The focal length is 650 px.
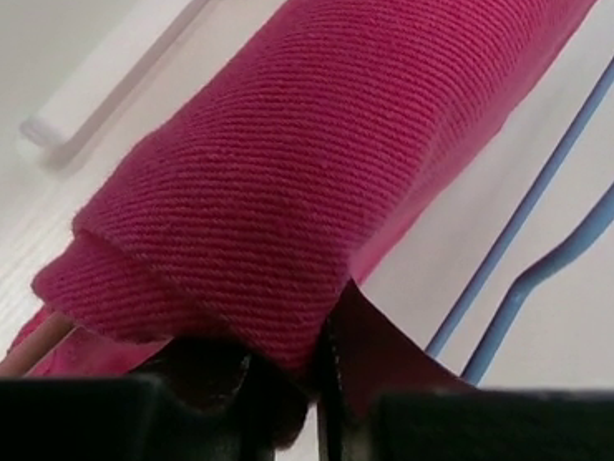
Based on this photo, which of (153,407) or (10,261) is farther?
(10,261)

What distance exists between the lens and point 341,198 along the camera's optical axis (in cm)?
9.8

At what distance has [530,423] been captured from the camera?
0.03 metres

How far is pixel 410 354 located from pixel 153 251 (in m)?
0.04

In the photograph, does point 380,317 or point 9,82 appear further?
point 9,82

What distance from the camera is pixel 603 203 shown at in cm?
42.1

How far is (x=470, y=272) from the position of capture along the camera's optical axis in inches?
16.16

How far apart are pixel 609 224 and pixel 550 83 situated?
4.02 inches

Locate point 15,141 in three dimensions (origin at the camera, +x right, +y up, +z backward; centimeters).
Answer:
(-18.1, 5.5, -40.2)

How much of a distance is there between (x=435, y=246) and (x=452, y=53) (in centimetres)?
31.3

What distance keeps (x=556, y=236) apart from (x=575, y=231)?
0.01m

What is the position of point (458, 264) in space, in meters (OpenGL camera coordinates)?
(0.095, -0.021, -0.411)

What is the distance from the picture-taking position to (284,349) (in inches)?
3.58

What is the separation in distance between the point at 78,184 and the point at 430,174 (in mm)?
343

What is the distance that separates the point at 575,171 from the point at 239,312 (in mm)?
385

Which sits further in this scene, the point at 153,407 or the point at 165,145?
the point at 165,145

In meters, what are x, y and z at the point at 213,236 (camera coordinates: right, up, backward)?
(-0.013, -0.001, -0.092)

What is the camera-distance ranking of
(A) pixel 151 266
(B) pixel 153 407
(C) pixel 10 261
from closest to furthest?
(B) pixel 153 407
(A) pixel 151 266
(C) pixel 10 261

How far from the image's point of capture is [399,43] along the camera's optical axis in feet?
0.34

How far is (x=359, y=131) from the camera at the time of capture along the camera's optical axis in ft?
0.33

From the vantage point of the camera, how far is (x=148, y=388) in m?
0.04

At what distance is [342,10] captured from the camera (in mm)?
106

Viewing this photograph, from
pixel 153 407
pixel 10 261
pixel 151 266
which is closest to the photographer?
pixel 153 407
